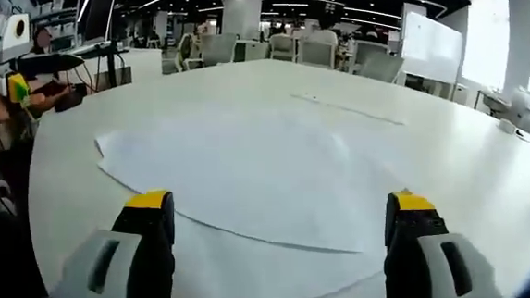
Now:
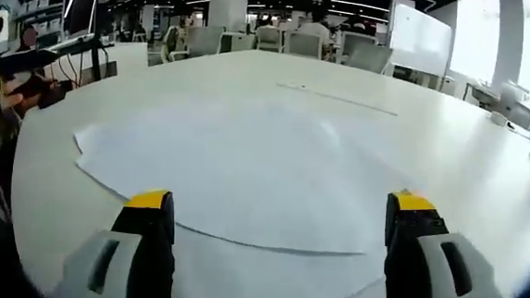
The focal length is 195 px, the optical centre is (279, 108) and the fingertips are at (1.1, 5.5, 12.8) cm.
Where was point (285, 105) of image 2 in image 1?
[295, 114]
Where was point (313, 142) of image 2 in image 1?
[322, 151]
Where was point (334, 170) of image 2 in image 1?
[340, 177]
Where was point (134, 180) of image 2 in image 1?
[154, 181]
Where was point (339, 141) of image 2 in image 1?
[348, 151]
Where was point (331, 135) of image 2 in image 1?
[340, 145]
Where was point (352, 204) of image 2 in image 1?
[355, 207]
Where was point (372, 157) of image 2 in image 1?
[379, 167]
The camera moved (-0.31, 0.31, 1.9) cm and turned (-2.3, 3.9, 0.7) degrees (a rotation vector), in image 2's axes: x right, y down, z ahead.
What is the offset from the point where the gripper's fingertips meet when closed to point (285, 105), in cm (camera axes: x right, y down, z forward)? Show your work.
Match in image 1: (295, 114)
Lens distortion: small
Corrected for the turn = (295, 114) rotated by (2.3, -3.9, -0.7) degrees = (282, 106)
Parallax in x = 282 - 285 = -3 px, too small to triangulate
Depth ≈ 35.0 cm
Right of the camera = (x - centre x) * depth / focal length = (285 - 279) * 35.0 / 195 = 1.1 cm
Down from the camera = (y - centre y) * depth / focal length = (105 - 108) * 35.0 / 195 = -0.5 cm
Offset = (right, down, depth) - fingertips = (1.1, -0.5, 35.0) - (1.1, 5.5, 12.8) = (0.0, -6.0, 22.2) cm
Would closing now pinch that exact spot? no
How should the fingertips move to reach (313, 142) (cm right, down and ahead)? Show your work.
Match in image 1: (322, 151)
Lens distortion: small
Corrected for the turn = (322, 151) rotated by (2.3, -3.9, -0.7) degrees = (308, 142)
Parallax in x = 308 - 313 = -5 px, too small to triangulate
Depth ≈ 24.2 cm
Right of the camera = (x - centre x) * depth / focal length = (313 - 279) * 24.2 / 195 = 4.2 cm
Down from the camera = (y - centre y) * depth / focal length = (142 - 108) * 24.2 / 195 = 4.2 cm
Offset = (right, down, depth) - fingertips = (4.2, 4.2, 24.2) - (1.1, 5.5, 12.8) = (3.1, -1.3, 11.4) cm
Would closing now pinch that exact spot? no
